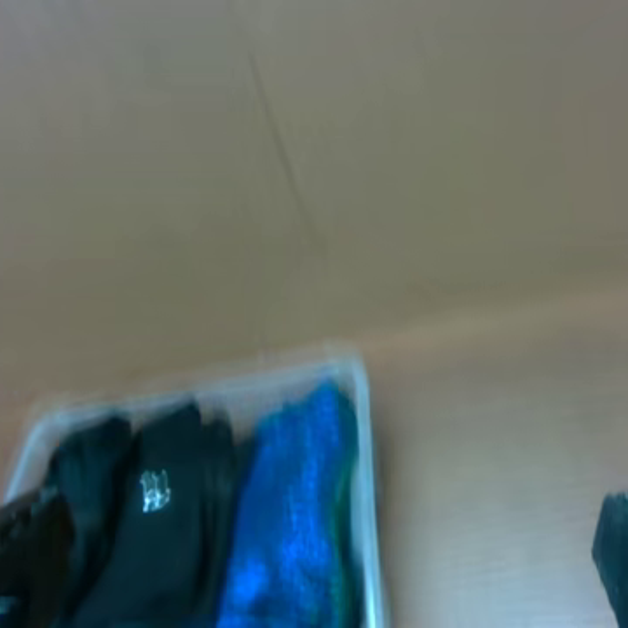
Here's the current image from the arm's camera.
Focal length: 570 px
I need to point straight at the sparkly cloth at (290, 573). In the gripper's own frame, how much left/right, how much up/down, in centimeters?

To line the gripper up with the sparkly cloth at (290, 573) in its own frame, it should move 3.7 cm left and 31.6 cm down.

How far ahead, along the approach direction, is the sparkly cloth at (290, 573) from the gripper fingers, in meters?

For the fingertips to be even with the sparkly cloth at (290, 573), the arm must advance 0.261 m.

